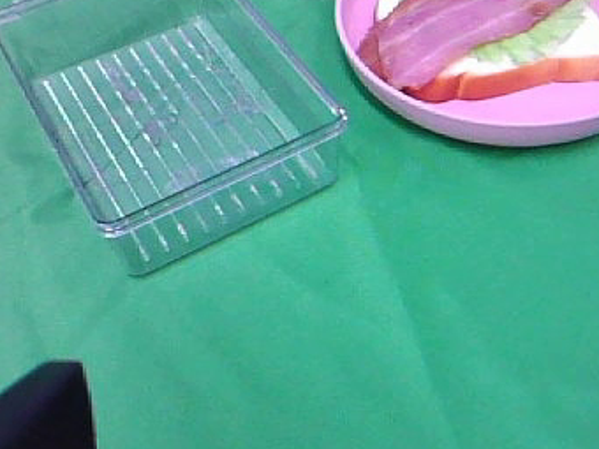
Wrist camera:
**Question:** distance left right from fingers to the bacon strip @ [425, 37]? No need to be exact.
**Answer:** right 4 centimetres

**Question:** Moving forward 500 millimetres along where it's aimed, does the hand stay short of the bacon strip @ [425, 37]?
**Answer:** no

